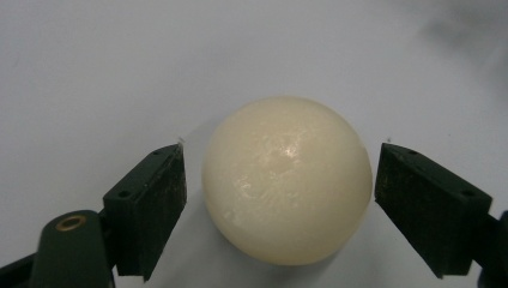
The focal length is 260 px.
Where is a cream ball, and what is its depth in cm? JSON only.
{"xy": [288, 173], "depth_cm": 8.9}
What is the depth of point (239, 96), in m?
0.149
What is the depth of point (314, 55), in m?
0.164
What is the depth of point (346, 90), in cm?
15.3
